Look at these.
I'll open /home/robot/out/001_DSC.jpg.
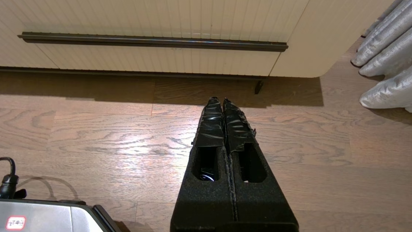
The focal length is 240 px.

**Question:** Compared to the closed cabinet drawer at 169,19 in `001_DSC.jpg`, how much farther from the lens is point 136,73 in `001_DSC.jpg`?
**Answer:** about 28.1 centimeters

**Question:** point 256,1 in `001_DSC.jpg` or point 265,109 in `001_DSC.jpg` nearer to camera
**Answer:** point 256,1 in `001_DSC.jpg`

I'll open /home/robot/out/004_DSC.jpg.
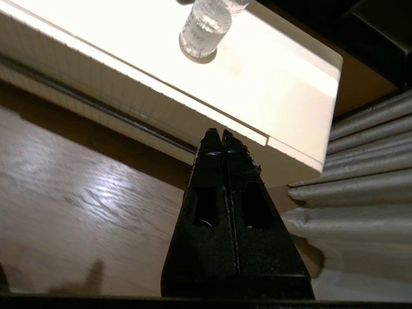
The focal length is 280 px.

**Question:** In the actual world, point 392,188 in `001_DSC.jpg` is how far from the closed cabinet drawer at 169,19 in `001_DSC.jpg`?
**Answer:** about 75.0 centimeters

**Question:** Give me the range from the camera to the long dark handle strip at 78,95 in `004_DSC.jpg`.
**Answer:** about 55.9 centimeters

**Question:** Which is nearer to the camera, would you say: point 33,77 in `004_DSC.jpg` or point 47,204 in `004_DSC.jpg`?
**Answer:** point 33,77 in `004_DSC.jpg`

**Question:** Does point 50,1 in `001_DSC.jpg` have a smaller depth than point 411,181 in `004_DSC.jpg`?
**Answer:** yep

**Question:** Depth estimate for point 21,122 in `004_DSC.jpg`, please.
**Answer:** about 77.5 centimeters

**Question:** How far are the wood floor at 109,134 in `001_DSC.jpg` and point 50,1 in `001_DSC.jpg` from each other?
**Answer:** about 39.5 centimeters

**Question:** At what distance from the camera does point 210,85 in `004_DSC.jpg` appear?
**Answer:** about 51.6 centimeters

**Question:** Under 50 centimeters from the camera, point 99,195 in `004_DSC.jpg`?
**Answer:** nope

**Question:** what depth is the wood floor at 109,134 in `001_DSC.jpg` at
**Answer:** about 73.0 centimeters

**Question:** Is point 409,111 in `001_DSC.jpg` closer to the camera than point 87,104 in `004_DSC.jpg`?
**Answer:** nope

